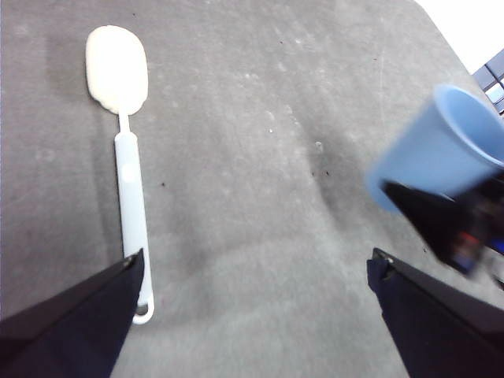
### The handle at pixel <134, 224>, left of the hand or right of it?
left

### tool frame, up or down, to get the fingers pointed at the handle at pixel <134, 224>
down

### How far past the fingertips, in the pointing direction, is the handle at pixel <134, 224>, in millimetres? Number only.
144

